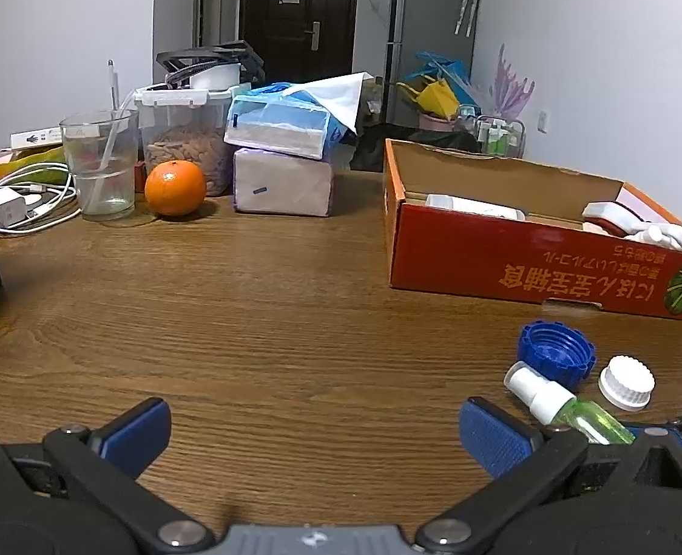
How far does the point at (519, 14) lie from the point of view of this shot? ~1925mm
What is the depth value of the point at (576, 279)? ~332mm
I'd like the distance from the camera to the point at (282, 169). ~437mm
